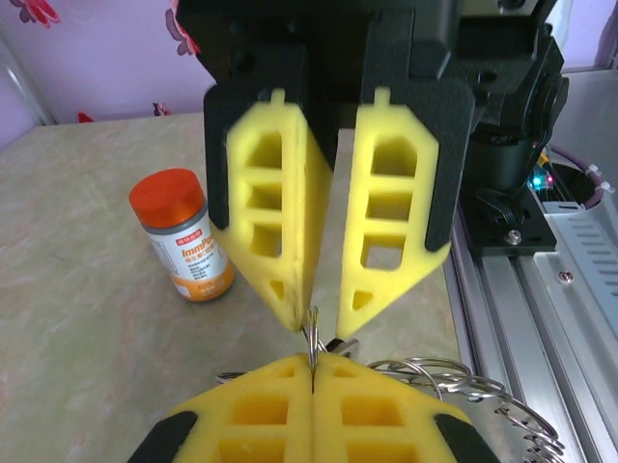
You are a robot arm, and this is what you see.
### The orange-capped pill bottle located at column 184, row 236 is it farther from camera than the point at column 587, row 184?
No

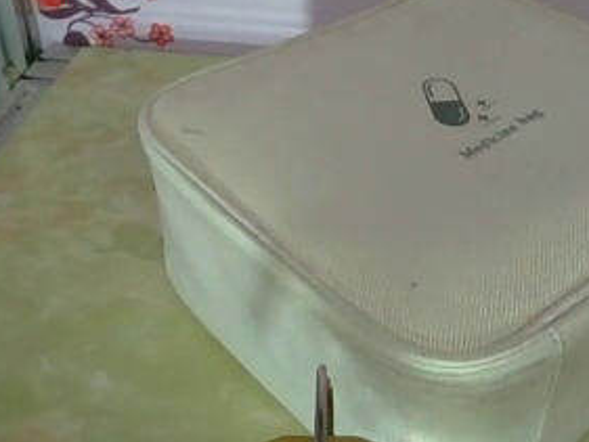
### The point at column 397, row 403 is it farther from camera than the white square fabric box located at column 474, row 195?
No

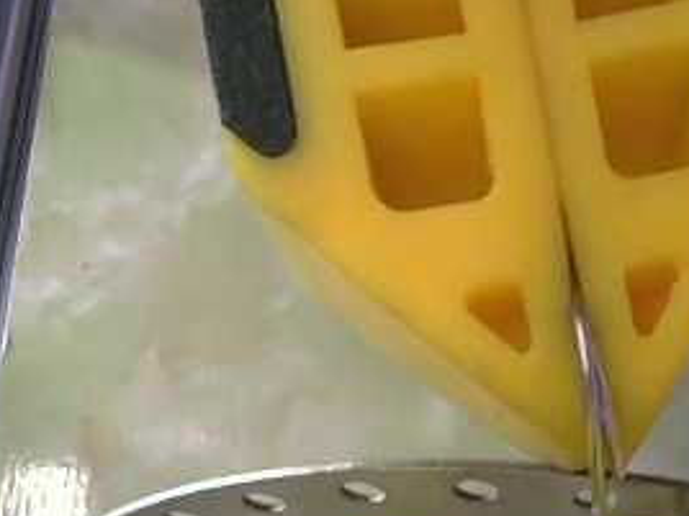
### The point at column 523, row 80 is it farther from camera than the point at column 70, row 234?
No

